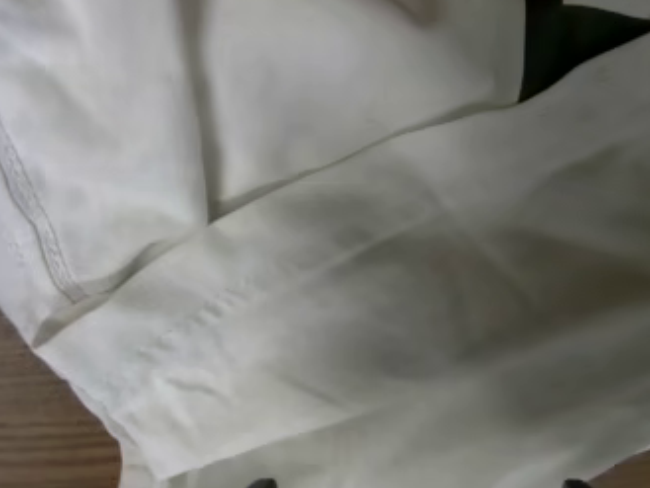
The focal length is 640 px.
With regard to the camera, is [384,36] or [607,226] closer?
[384,36]

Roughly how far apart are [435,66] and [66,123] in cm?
8.0

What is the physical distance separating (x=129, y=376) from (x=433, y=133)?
0.098 metres

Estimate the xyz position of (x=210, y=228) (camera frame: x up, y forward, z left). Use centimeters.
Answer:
(0.3, 16.0, 2.6)

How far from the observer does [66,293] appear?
0.535ft

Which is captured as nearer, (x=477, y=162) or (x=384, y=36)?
(x=384, y=36)

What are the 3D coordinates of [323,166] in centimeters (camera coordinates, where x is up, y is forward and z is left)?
(1.9, 16.1, 0.0)

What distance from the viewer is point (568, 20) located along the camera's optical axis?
15.0cm

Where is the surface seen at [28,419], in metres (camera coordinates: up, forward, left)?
(-0.051, 0.195, 0.083)

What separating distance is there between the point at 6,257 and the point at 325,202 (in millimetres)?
73

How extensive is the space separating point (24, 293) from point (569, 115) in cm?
14.1

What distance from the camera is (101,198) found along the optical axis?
0.152m

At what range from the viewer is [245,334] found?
0.169 meters

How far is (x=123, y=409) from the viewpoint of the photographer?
17.2 cm

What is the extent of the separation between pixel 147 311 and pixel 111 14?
0.068 metres

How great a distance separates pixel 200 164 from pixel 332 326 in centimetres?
5.4

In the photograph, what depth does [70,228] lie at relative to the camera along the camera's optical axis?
15.5cm

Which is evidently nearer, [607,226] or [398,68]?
[398,68]

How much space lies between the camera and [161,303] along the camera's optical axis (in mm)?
164

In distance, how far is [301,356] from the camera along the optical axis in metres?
0.173

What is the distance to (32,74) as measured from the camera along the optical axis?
137 millimetres
